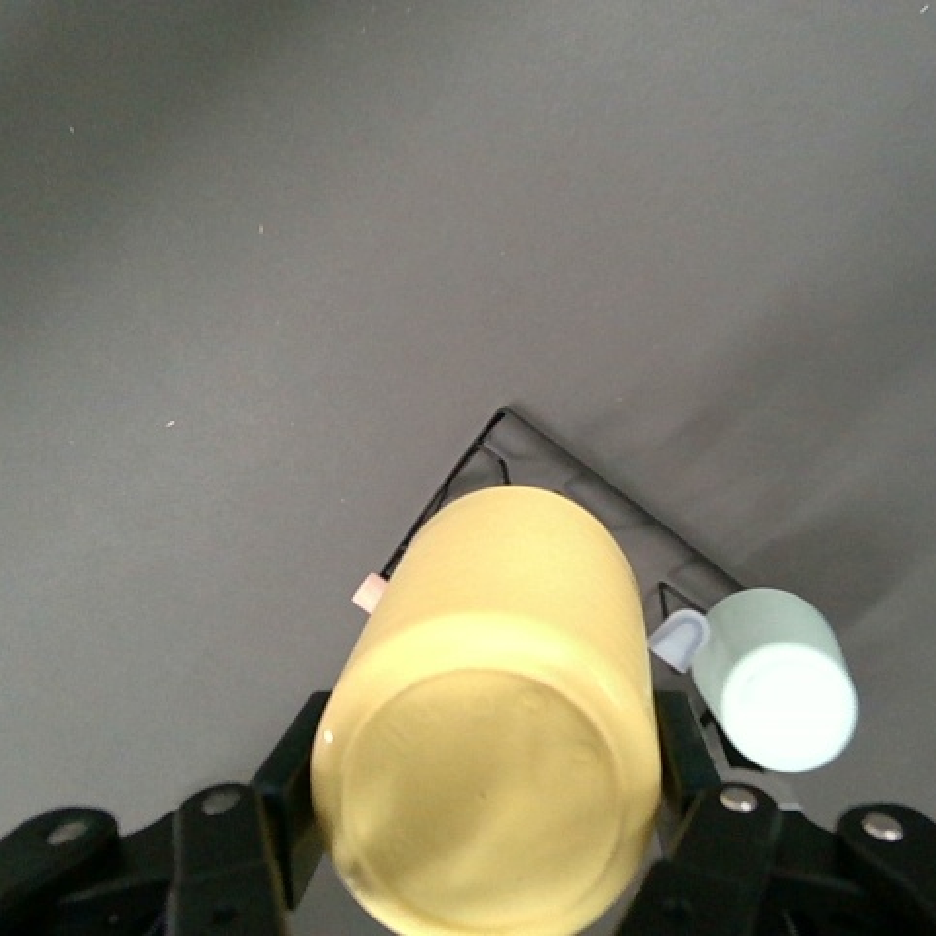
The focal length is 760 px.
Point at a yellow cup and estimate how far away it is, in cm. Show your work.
Location: (486, 749)
Opposite edges: (326, 710), (652, 710)
Size in the image = 652 - 326 = 326 px
Real size: about 5.6 cm
Distance = focal length * real size / size in the image = 760 * 5.6 / 326 = 13.1 cm
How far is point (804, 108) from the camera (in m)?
0.410
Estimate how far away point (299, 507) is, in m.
0.456
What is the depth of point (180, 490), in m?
0.453
